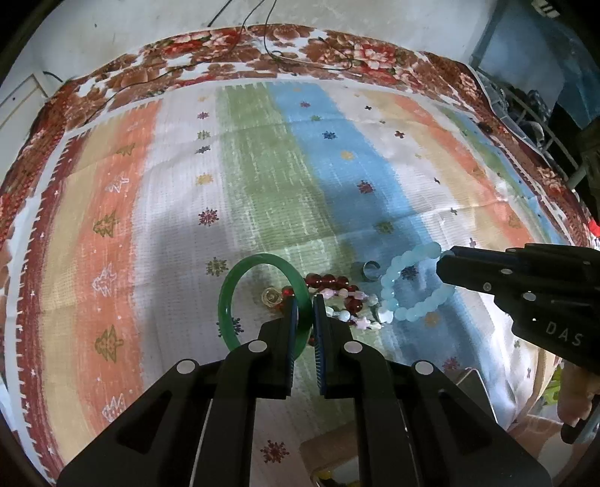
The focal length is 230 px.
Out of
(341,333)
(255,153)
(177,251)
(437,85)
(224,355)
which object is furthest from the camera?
(437,85)

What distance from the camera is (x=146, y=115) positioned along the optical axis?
0.309 metres

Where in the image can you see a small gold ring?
[271, 296]

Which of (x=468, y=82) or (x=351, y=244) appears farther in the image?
(x=468, y=82)

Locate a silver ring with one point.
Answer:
(371, 270)

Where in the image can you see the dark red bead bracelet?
(330,281)

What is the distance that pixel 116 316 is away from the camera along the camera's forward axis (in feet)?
0.522

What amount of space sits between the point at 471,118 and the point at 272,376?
99.0 cm

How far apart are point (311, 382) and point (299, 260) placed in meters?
0.114

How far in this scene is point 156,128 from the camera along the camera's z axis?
0.291 meters

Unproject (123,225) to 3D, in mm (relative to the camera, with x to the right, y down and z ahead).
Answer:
(-205, -25, 203)

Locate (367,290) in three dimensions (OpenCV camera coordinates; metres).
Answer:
(0.062, 0.042, 0.216)

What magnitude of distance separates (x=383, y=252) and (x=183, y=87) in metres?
0.522

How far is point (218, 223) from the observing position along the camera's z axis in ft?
0.742

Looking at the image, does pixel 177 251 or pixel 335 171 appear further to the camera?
pixel 335 171

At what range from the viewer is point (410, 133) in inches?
14.92

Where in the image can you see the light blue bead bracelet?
(408, 288)

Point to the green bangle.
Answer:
[236,275]

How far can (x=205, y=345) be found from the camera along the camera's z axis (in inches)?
6.59

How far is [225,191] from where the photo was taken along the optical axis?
0.810 ft

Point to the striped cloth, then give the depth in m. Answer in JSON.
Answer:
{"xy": [157, 195], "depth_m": 0.230}

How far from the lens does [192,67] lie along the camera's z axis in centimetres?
42.8

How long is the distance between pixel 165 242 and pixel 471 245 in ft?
1.271
